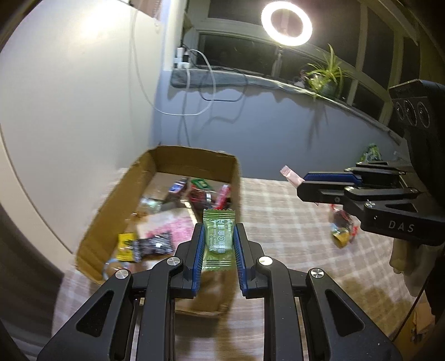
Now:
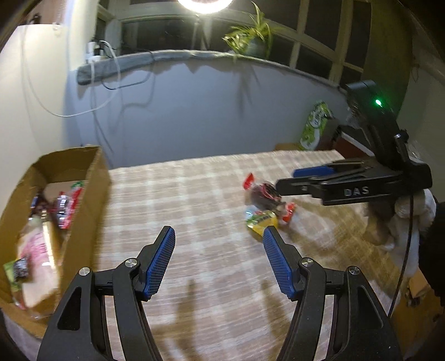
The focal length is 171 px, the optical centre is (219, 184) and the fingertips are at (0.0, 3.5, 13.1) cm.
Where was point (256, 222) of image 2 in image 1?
[338, 234]
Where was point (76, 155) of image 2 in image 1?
[205, 156]
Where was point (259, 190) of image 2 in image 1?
[340, 213]
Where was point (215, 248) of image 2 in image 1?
[314, 246]
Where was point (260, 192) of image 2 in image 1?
[341, 215]
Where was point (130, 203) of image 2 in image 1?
[253, 206]
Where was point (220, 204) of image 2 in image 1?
[314, 218]
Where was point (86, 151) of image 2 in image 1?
[220, 156]
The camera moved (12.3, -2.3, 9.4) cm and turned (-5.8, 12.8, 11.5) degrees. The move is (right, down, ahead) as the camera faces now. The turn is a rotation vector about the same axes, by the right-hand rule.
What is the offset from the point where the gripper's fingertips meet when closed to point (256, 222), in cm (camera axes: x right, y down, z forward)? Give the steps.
In image 1: (338, 234)
Lens distortion: too large to triangulate
Depth: about 20.2 cm
Right of the camera: about 4.6 cm
Down from the camera: about 4.7 cm
Offset = (right, down, depth) - fingertips = (4.6, 4.7, 20.2) - (0.0, 3.5, 13.1) = (4.6, 1.2, 7.1) cm
Between the fingers? no
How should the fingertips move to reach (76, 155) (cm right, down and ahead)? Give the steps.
In image 1: (205, 156)
Lens distortion: too large to triangulate
Depth: about 20.0 cm
Right of the camera: about -22.9 cm
Down from the camera: about -4.6 cm
Offset = (right, down, depth) - fingertips = (-22.9, -4.6, 20.0) - (0.0, 3.5, 13.1) = (-22.9, -8.1, 6.9) cm
Between the fingers? no
